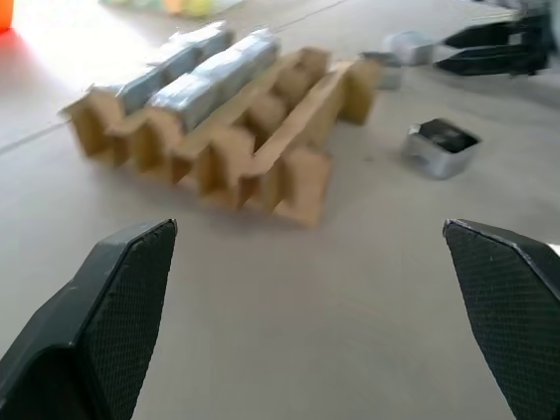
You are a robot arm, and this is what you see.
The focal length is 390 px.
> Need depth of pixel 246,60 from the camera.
298 mm
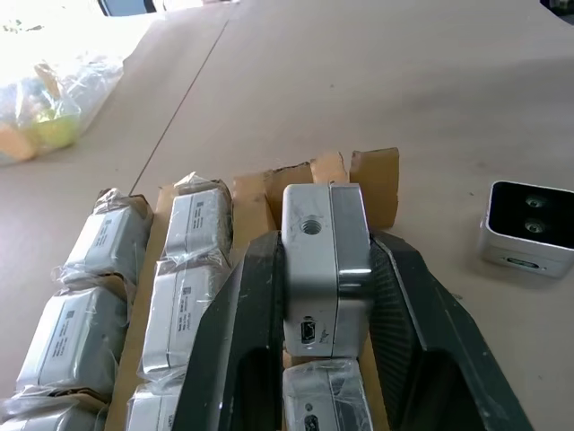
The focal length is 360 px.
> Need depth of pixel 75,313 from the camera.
135 mm
